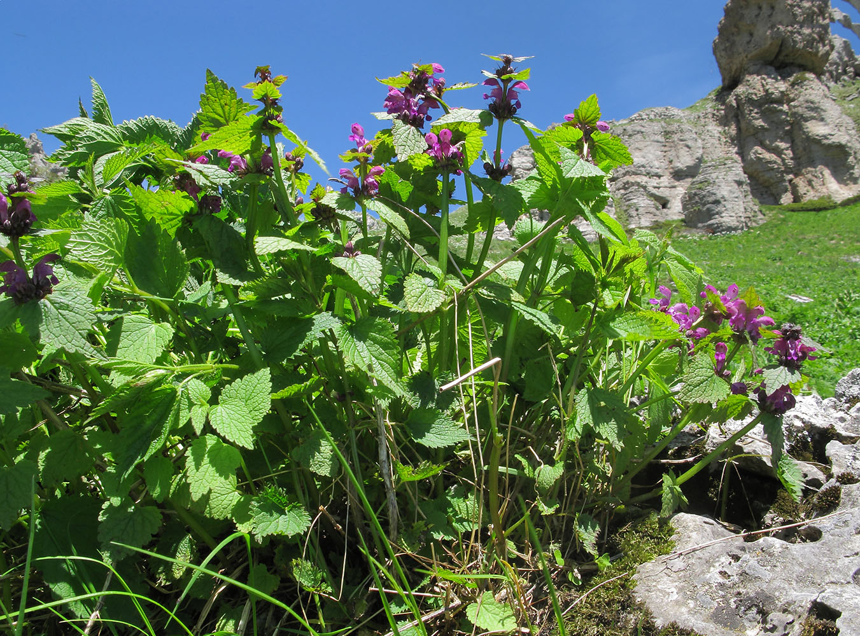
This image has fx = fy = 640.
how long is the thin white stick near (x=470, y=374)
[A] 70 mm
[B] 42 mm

B

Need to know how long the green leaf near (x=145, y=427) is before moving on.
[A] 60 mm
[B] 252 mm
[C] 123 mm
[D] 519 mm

A

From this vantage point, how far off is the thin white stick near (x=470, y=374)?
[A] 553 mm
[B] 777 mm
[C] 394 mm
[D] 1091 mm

C

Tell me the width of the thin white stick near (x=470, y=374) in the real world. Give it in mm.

3 mm

